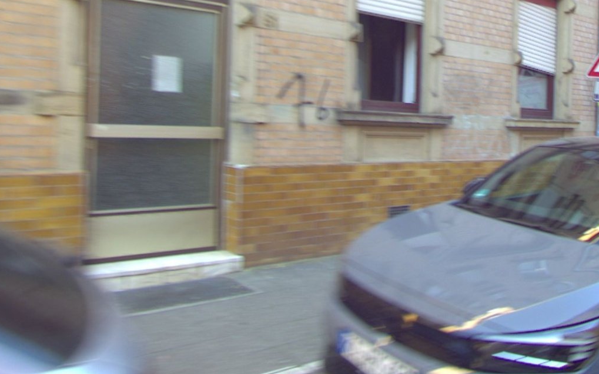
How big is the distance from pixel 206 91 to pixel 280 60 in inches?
30.2

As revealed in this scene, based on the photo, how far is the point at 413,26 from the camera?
712 centimetres

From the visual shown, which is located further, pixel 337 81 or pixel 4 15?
pixel 337 81

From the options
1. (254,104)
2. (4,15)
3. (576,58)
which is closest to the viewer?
(4,15)

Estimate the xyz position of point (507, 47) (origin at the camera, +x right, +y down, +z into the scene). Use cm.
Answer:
(278, -178, 740)

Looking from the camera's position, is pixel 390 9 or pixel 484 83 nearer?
pixel 390 9

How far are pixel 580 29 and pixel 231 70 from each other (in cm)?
578

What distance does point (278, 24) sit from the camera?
557 cm

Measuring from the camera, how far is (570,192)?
4239mm

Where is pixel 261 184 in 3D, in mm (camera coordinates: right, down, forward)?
(-332, -34, 5559)

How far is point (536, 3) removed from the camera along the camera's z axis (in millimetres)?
7939

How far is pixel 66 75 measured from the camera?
4703 mm

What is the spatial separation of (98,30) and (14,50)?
2.14 feet

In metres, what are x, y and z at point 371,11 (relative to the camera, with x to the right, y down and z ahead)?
(0.81, -1.90, 6.40)

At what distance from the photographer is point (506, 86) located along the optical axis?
748 cm

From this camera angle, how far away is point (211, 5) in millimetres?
5383

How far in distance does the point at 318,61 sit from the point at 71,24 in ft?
7.44

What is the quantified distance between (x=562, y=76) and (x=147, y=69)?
6.14 meters

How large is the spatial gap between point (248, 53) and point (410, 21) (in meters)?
2.66

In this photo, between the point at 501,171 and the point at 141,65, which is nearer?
the point at 501,171

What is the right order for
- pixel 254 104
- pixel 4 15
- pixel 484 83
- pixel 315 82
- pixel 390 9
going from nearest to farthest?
pixel 4 15 < pixel 254 104 < pixel 315 82 < pixel 390 9 < pixel 484 83

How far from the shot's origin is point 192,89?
5367 mm

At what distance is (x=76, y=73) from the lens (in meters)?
4.74
